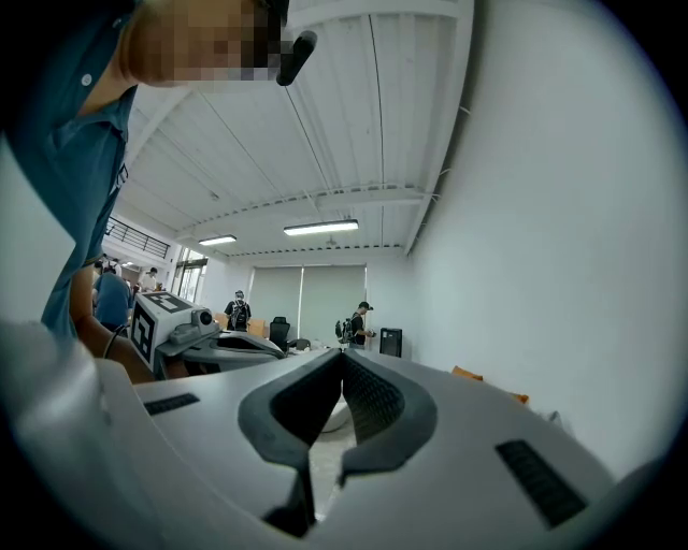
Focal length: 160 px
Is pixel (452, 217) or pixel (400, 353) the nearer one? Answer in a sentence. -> Between pixel (452, 217) and pixel (400, 353), the one more in the foreground is pixel (452, 217).
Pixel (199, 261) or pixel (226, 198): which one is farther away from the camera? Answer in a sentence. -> Depth comparison of pixel (199, 261) and pixel (226, 198): the farther is pixel (199, 261).
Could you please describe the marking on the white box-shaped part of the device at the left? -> It has black-and-white square markers that look like fiducial tags.
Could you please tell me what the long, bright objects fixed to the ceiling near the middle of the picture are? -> Ceiling lights
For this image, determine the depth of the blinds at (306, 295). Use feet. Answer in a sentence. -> The estimated depth of the blinds at (306, 295) from the camera is 13.5 feet.
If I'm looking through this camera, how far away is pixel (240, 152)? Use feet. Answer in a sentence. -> Relative to the camera, pixel (240, 152) sits at a depth of 4.5 feet.
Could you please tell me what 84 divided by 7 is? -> 12
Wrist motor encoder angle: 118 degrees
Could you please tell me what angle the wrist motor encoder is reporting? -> 118 degrees
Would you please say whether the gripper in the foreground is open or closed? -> Closed, tips touching
